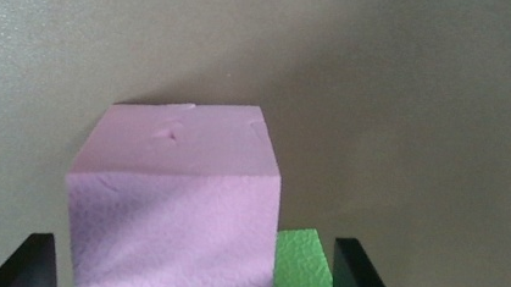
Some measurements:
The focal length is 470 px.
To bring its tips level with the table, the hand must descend 4.0 cm.
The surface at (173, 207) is 6.0 cm above the table.
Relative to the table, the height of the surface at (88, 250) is 6.0 cm.
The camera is 18.0 cm above the table.
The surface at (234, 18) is 0.0 cm above the table.
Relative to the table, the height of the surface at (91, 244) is 6.0 cm.
